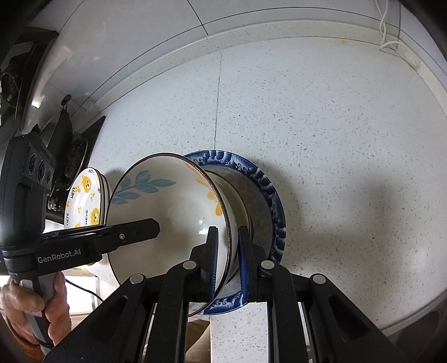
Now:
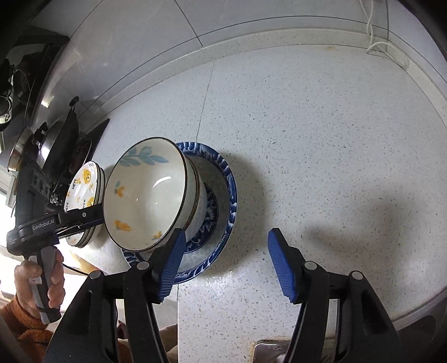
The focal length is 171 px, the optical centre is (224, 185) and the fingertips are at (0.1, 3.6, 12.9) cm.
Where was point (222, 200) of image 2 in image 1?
[257, 216]
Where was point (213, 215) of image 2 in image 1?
[247, 235]
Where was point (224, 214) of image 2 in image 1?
[260, 232]
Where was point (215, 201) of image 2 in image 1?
[248, 217]
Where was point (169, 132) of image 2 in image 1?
[179, 132]
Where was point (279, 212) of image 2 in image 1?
[315, 225]
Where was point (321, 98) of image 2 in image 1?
[345, 100]
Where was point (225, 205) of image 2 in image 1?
[262, 222]
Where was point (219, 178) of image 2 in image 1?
[252, 191]
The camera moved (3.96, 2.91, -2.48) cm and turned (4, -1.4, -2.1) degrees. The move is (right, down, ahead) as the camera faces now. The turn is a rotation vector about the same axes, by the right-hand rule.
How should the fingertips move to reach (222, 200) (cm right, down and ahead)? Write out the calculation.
In image 1: (257, 216)
Lens distortion: small
With the camera's turn undone = (257, 216) rotated by (-4, 1.4, 2.1) degrees = (261, 230)
Disparity in x = 261 - 222 = 39 px
Pixels from centre = 261 - 224 = 37 px
Depth = (focal length · move right - pixels from centre · move ahead) / disparity = (171 · 3.96 - 37 · (-2.48)) / 39 = (677.16 - (-91.76)) / 39 = 768.92 / 39 = 19.7 cm
Right of the camera = (x - centre x) · depth / focal length = (222 - 224) · 19.7 / 171 = -0.2 cm
Down from the camera = (y - centre y) · depth / focal length = (200 - 185) · 19.7 / 171 = 1.7 cm
Offset = (right, down, depth) - fingertips = (-0.2, 1.7, 19.7) - (0.1, 3.6, 12.9) = (-0.3, -1.9, 6.8) cm
Would the fingertips close on that exact spot? no
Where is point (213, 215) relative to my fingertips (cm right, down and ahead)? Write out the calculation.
In image 1: (247, 235)
Lens distortion: small
With the camera's turn undone = (247, 235) rotated by (-4, 1.4, 2.1) degrees = (250, 249)
Disparity in x = 250 - 213 = 37 px
Pixels from centre = 250 - 224 = 26 px
Depth = (focal length · move right - pixels from centre · move ahead) / disparity = (171 · 3.96 - 26 · (-2.48)) / 37 = (677.16 - (-64.48)) / 37 = 741.64 / 37 = 20.0 cm
Right of the camera = (x - centre x) · depth / focal length = (213 - 224) · 20.0 / 171 = -1.3 cm
Down from the camera = (y - centre y) · depth / focal length = (215 - 185) · 20.0 / 171 = 3.5 cm
Offset = (right, down, depth) - fingertips = (-1.3, 3.5, 20.0) - (0.1, 3.6, 12.9) = (-1.4, -0.1, 7.1) cm
Would the fingertips close on that exact spot? no
